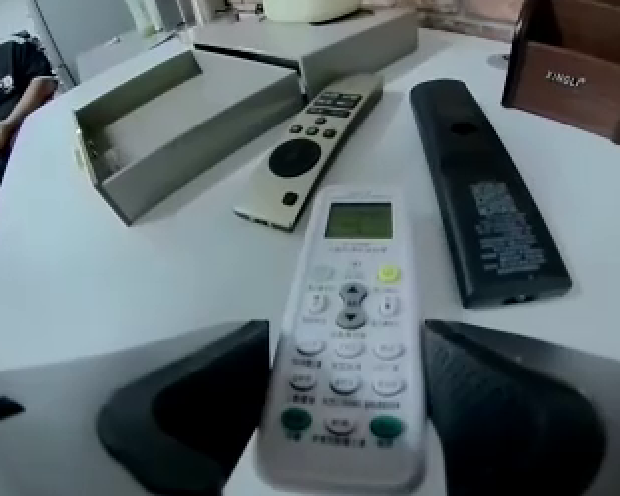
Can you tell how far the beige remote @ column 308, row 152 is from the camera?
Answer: 18.2 cm
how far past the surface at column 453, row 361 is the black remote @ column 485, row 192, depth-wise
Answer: 5.4 cm
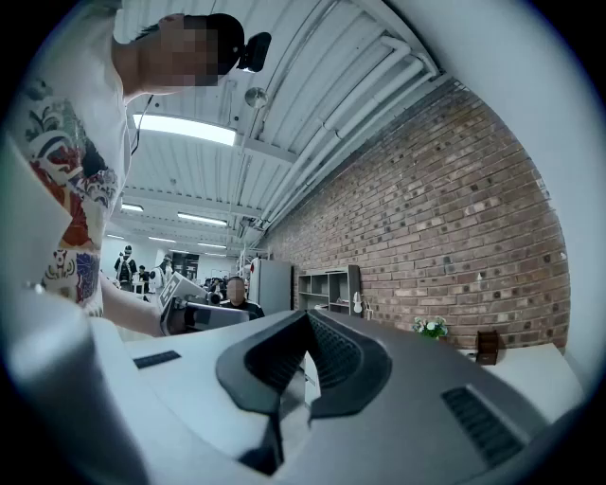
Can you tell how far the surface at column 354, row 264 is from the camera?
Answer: 125.7 cm
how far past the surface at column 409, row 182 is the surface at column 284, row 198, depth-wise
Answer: 144.1 cm
